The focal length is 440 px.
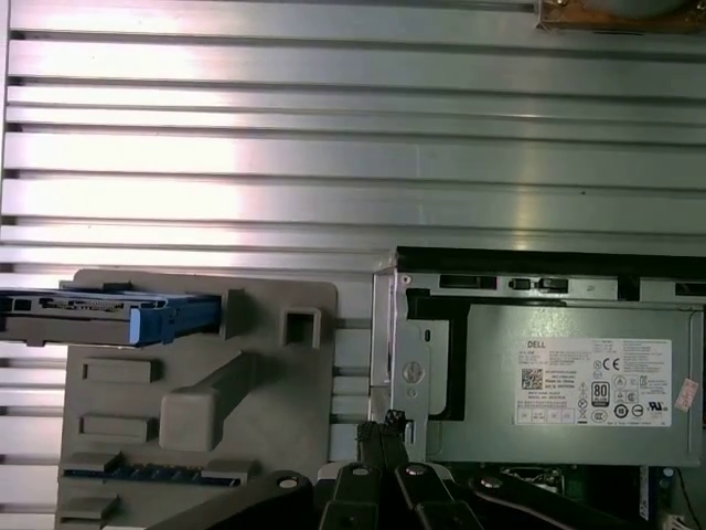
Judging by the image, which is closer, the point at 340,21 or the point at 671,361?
the point at 671,361

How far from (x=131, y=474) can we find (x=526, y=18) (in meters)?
0.494

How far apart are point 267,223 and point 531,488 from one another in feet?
0.982

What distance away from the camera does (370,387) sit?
0.357 m

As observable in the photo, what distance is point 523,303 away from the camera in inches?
8.18

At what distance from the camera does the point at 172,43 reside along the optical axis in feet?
1.209

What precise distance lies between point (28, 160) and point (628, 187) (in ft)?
1.686

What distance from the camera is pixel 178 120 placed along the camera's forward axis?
36.7cm

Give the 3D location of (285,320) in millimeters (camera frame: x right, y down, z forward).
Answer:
(-50, 37, 319)

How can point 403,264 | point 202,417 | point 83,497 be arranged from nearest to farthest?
point 403,264, point 202,417, point 83,497

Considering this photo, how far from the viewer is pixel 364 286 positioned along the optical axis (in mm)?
365

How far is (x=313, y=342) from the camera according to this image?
31.9 cm

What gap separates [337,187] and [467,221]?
0.114 metres

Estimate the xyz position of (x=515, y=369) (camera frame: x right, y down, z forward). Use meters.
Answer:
(0.078, 0.048, 0.208)

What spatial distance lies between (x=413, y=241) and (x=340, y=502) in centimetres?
29.0

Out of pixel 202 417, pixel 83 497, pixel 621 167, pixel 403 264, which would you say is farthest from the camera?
pixel 621 167

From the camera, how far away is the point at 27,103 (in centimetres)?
36.7

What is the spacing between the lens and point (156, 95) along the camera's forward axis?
0.367 m

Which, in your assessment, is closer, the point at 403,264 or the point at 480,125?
the point at 403,264

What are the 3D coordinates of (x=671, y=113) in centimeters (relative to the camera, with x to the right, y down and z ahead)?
(27.7, -13.6, 37.6)

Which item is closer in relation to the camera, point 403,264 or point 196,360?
point 403,264

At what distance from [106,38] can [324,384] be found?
1.139 ft

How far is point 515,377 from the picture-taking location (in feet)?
0.682
